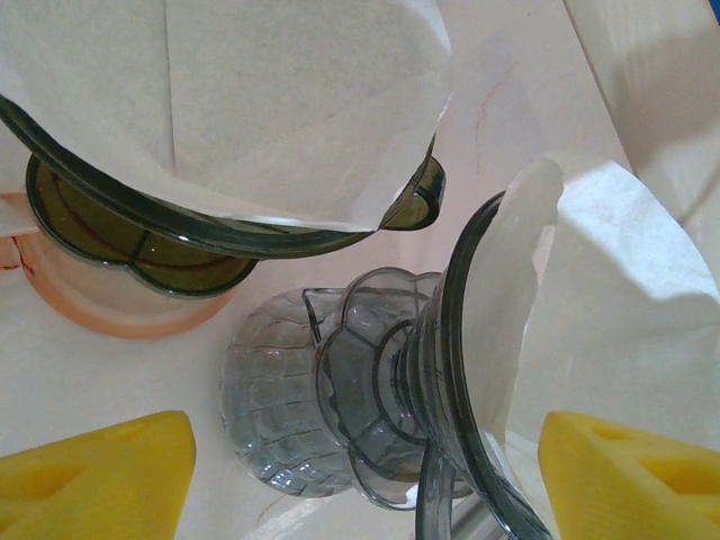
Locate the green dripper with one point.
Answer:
(146,231)

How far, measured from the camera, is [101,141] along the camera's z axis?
7.1 cm

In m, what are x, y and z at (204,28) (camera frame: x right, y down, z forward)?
(-0.043, -0.067, 0.121)

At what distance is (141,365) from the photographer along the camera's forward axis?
21.3cm

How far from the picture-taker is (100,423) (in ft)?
0.651

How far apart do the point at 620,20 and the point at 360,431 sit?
685mm

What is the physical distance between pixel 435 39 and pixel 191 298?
0.364 ft

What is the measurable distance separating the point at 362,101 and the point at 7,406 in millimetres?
190

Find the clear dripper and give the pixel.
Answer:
[326,394]

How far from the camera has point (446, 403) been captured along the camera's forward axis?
0.100m

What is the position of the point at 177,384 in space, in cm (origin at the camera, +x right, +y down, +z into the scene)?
(-9.2, 5.7, 22.0)

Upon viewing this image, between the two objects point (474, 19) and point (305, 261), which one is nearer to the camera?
point (305, 261)

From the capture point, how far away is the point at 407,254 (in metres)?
0.326

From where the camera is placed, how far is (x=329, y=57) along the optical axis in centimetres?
12.9

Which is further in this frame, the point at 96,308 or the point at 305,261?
the point at 305,261

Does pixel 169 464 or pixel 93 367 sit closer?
pixel 169 464

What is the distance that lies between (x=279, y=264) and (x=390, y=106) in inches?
6.39

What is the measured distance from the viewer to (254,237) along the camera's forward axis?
0.087 m

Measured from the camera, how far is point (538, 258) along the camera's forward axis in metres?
0.099

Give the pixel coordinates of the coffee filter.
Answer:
(596, 304)
